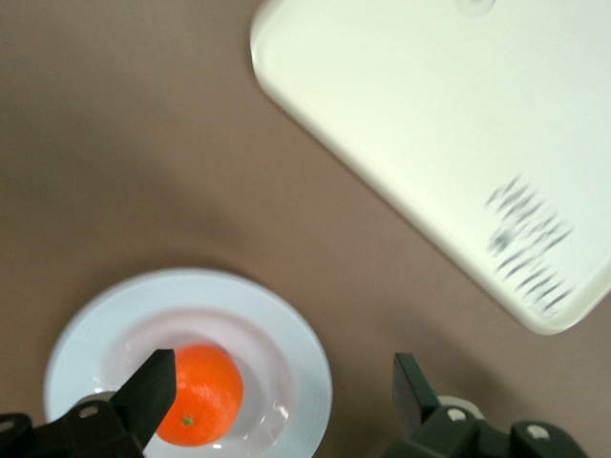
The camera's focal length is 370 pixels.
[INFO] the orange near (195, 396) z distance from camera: 10.2 in
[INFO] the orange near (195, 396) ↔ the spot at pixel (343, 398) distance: 5.4 in
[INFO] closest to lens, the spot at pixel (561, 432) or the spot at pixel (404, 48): the spot at pixel (561, 432)
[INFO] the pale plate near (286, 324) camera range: 11.7 in
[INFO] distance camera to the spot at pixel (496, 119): 11.9 in
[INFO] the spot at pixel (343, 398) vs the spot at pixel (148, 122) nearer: the spot at pixel (148, 122)
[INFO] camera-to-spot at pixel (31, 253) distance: 11.2 in
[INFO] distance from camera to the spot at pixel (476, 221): 12.4 in
